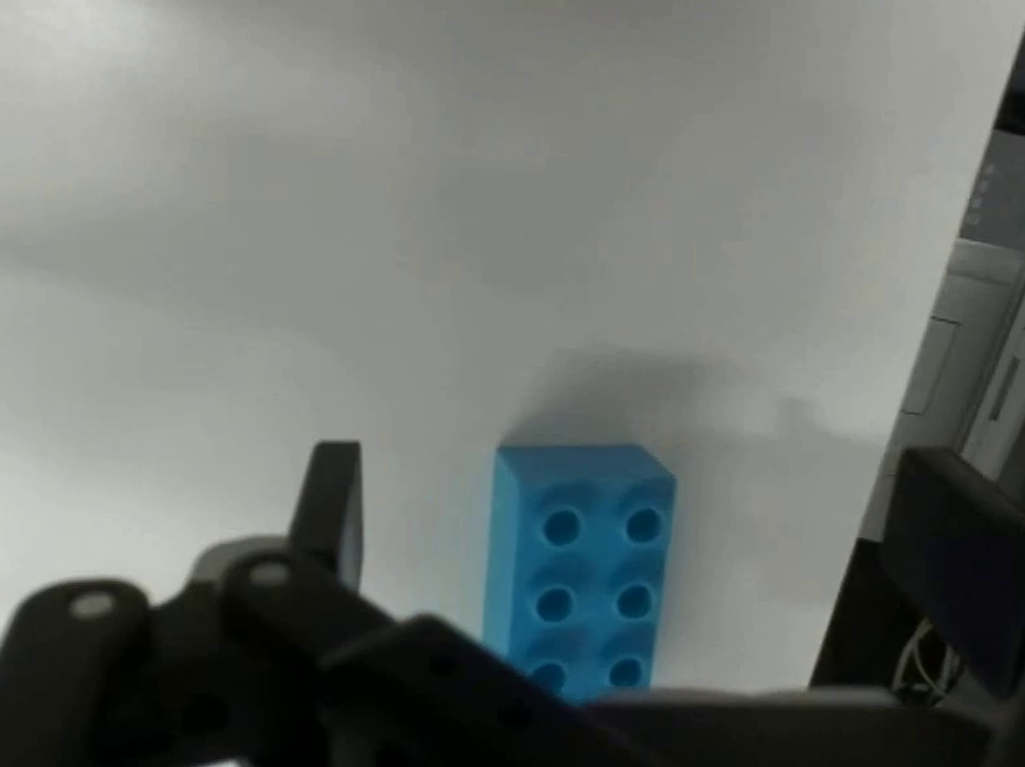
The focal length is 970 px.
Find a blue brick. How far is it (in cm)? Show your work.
Location: (586, 568)
Endpoints: (487, 564), (664, 576)
Apparent size = √((664 − 487)² + (576 − 564)²) = 177 px
Physical size ≈ 3.4 cm
Distance from the camera = focal length × physical size ÷ apparent size = 970 × 3.4 ÷ 177 = 18.6 cm
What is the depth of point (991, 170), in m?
0.87
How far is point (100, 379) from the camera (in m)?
0.18
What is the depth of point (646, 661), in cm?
18.9
